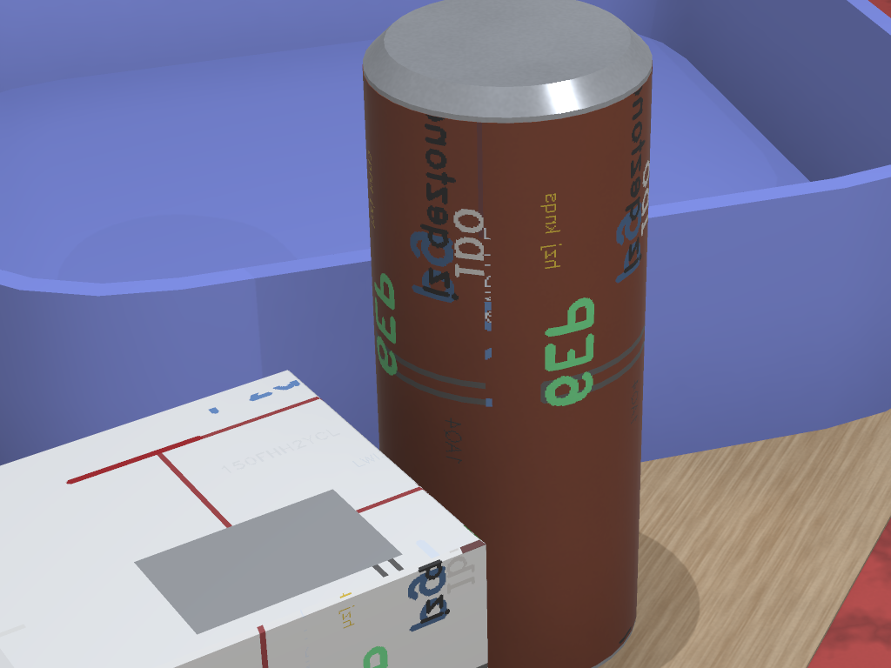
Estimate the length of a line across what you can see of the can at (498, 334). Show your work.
Real size ≈ 5.2 cm
Endpoints: (374, 334), (644, 334)
Apparent size = 644 − 374 = 270 px
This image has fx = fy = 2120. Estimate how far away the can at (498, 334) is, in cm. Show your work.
Depth = focal length × real size ÷ apparent size = 2120 × 5.2 ÷ 270 = 40.8 cm
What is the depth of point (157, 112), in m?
0.682
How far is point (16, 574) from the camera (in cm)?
34.9
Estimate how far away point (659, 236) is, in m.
0.477
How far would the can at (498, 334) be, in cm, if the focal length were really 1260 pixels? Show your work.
Depth = focal length × real size ÷ apparent size = 1260 × 5.2 ÷ 270 = 24.3 cm
